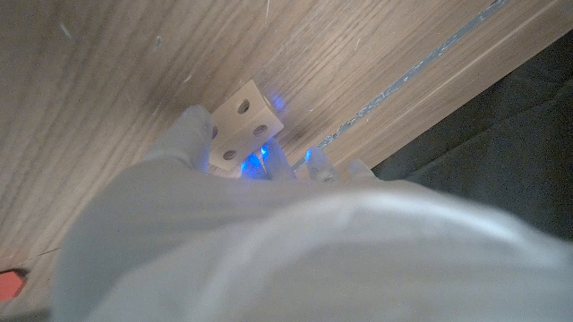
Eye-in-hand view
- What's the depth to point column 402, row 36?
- 7.1 inches.
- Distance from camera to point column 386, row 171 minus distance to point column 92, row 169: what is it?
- 12.9 inches.
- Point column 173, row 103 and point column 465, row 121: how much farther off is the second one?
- 11.2 inches.
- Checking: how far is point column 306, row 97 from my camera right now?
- 7.3 inches.
